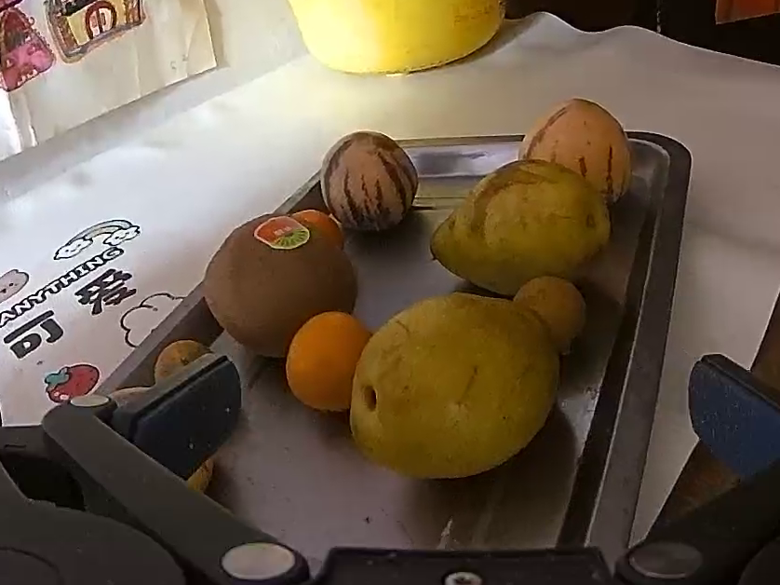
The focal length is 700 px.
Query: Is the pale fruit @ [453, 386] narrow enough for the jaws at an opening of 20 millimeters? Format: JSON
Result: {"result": false}
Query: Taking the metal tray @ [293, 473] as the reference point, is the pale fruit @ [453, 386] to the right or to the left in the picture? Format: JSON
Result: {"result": "right"}
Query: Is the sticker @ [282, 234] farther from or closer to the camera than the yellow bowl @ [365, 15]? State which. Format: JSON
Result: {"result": "closer"}
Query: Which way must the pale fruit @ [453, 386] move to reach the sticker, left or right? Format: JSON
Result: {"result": "left"}
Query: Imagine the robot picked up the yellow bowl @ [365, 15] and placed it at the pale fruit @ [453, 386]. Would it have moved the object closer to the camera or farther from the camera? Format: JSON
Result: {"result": "closer"}
